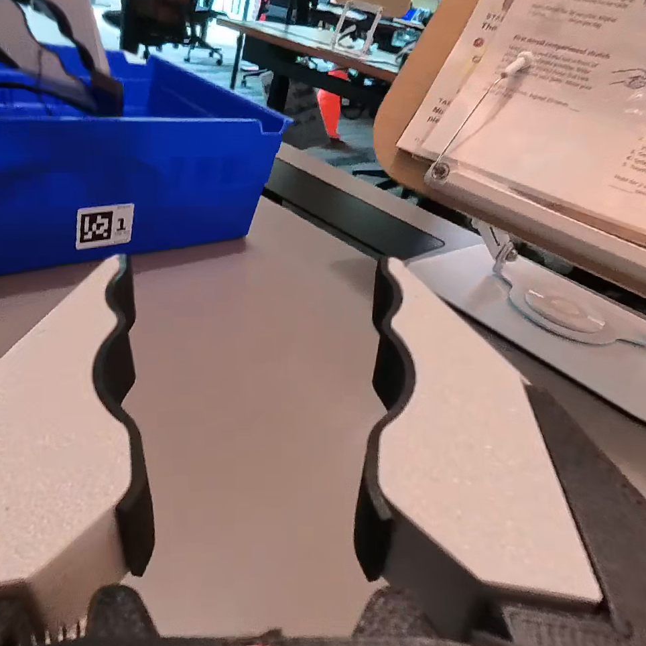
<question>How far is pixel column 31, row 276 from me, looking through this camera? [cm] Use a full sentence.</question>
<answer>The camera is separated from pixel column 31, row 276 by 32.3 cm.</answer>
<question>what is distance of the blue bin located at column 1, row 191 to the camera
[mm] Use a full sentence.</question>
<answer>The blue bin located at column 1, row 191 sits 279 mm from the camera.</answer>
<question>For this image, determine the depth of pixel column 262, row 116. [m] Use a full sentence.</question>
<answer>The distance from the camera to pixel column 262, row 116 is 0.418 m.</answer>
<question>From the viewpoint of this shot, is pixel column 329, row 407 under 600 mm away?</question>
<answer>yes</answer>
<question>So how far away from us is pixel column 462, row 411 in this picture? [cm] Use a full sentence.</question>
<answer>The distance from the camera to pixel column 462, row 411 is 8.8 cm.</answer>
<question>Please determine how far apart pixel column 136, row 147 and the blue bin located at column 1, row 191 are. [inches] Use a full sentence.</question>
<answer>The distance separating pixel column 136, row 147 and the blue bin located at column 1, row 191 is roughly 3.3 in.</answer>
